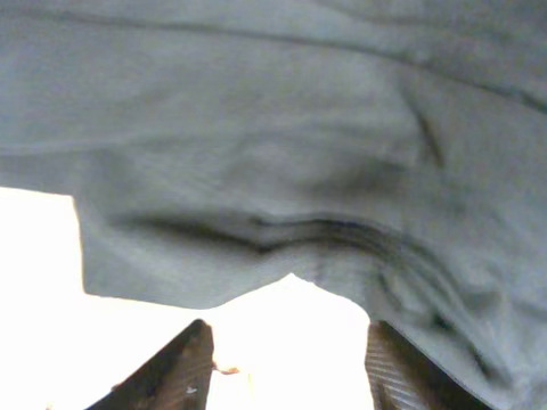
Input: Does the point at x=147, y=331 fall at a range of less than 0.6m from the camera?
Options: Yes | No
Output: Yes
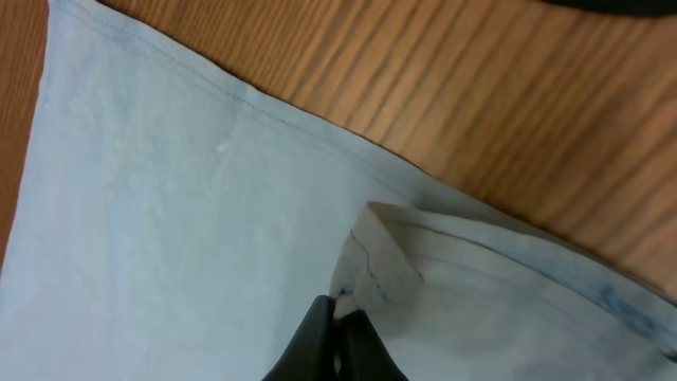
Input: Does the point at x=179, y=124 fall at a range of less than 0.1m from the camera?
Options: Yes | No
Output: No
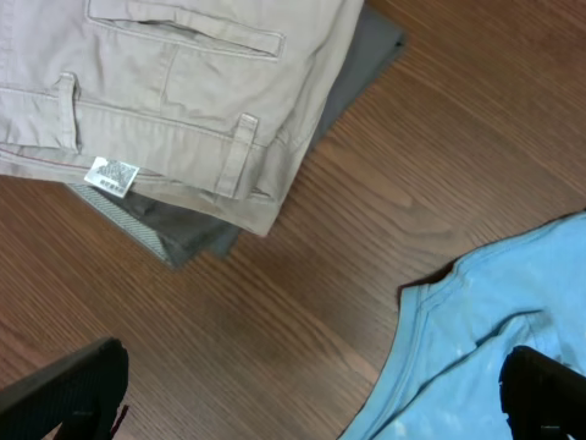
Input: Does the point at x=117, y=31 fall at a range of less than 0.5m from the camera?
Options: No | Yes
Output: Yes
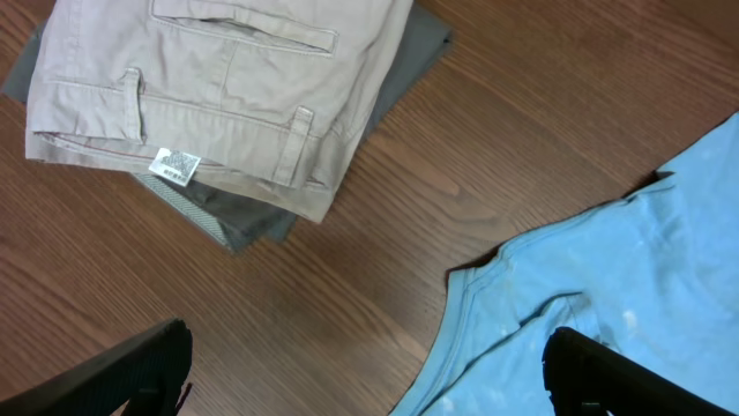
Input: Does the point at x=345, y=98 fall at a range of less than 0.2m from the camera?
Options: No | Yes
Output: No
